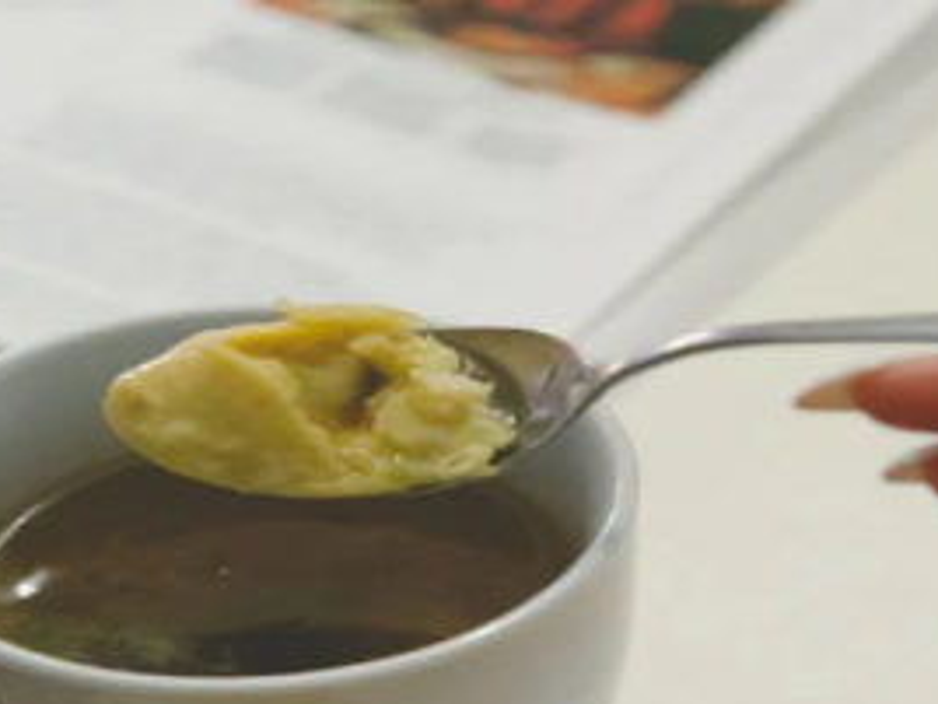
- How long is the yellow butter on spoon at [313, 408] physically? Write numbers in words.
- Fifty-six millimetres.
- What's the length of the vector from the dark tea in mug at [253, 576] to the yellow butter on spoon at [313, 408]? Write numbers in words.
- Twenty-five millimetres.
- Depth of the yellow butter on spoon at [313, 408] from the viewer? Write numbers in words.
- Four hundred forty-two millimetres.
